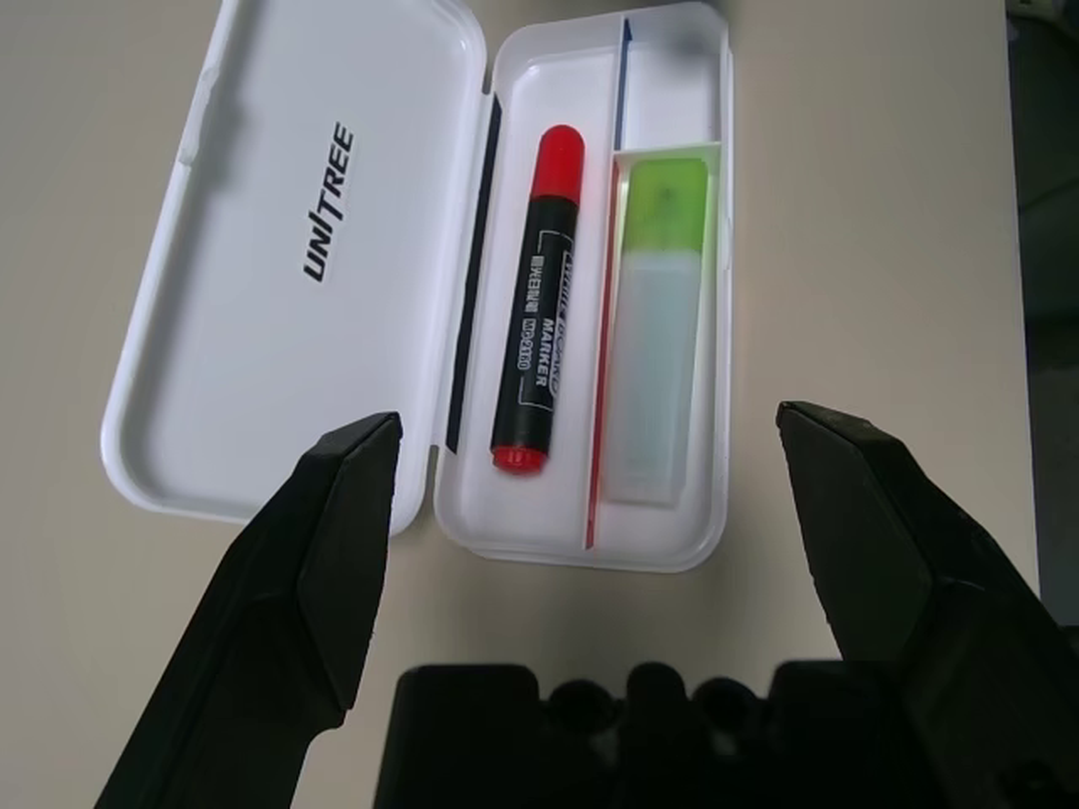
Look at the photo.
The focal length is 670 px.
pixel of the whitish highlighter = (653,337)
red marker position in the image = (536,322)
